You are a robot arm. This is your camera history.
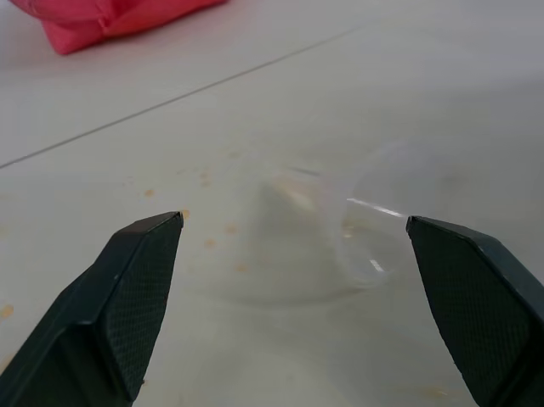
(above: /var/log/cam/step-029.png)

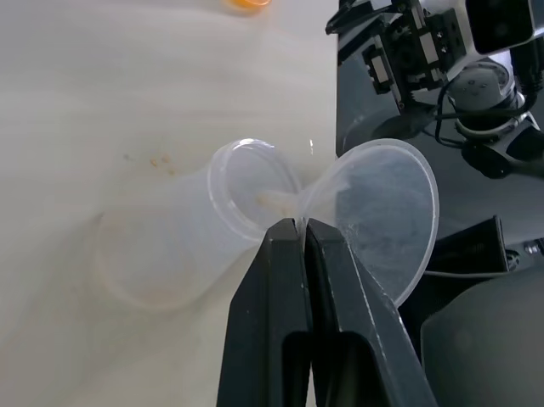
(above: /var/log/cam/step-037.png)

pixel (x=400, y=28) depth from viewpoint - 24 centimetres.
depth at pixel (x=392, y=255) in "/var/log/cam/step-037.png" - 13 centimetres.
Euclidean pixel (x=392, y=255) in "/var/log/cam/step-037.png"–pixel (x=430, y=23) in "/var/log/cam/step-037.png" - 18 centimetres.
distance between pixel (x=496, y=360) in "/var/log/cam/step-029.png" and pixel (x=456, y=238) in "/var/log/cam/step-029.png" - 3 centimetres.
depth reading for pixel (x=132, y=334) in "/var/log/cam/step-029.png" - 7 centimetres.
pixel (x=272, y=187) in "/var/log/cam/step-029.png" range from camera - 22 centimetres.
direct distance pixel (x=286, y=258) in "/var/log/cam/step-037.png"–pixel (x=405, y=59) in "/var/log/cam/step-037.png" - 23 centimetres.
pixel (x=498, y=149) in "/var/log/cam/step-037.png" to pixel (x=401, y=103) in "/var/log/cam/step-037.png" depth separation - 11 centimetres.
